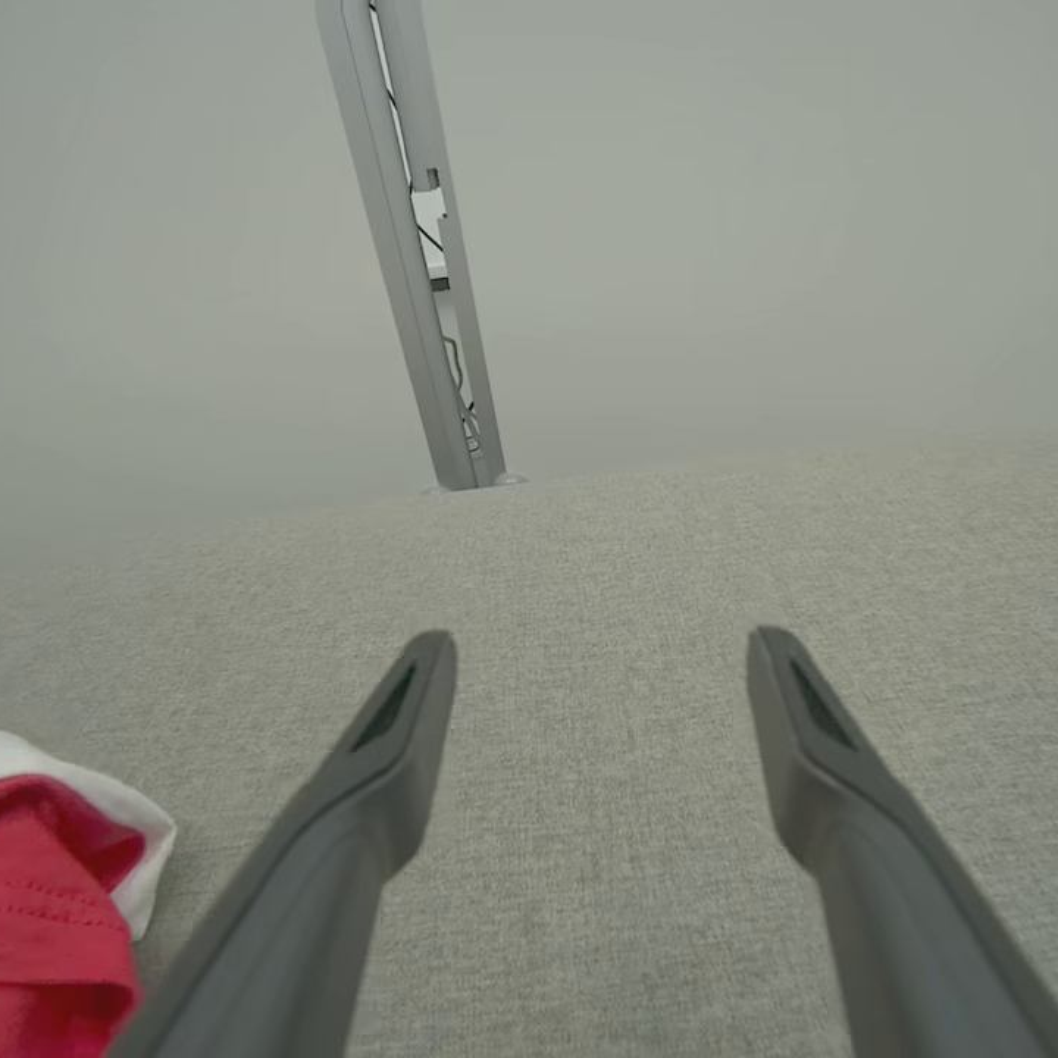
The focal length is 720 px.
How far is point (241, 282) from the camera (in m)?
0.590
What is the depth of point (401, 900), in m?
0.177
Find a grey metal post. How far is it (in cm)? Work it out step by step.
Pixel: (415, 250)
Opposite edges: (375, 250), (463, 232)
Apparent size = sqrt((463 - 375)^2 + (250 - 232)^2) = 90 px
Physical size: about 7.2 cm
Distance = focal length * physical size / apparent size = 720 * 7.2 / 90 = 57.6 cm
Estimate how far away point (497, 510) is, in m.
0.369
